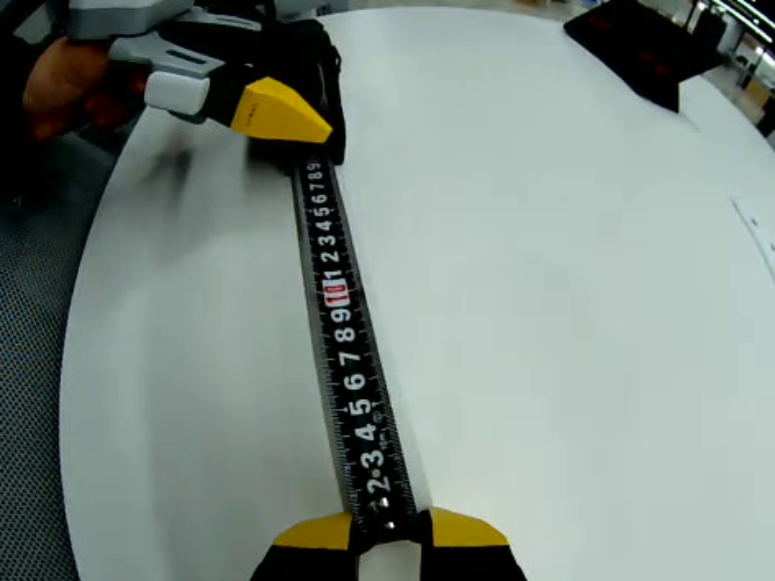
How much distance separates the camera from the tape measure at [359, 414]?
Roughly 11.6cm from the viewpoint.
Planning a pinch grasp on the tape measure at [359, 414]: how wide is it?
Maybe 2.1cm.
